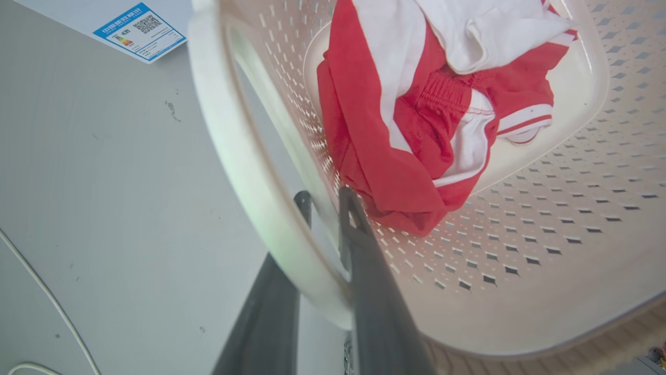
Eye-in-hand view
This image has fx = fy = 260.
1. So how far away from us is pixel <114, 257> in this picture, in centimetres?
approximately 46cm
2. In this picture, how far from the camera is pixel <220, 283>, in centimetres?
approximately 45cm
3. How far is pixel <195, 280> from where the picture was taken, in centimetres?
approximately 45cm
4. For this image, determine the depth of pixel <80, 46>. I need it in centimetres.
approximately 41cm
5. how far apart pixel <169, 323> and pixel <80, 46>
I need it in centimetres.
approximately 52cm
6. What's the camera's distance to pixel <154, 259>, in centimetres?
approximately 46cm
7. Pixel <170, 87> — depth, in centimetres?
approximately 42cm
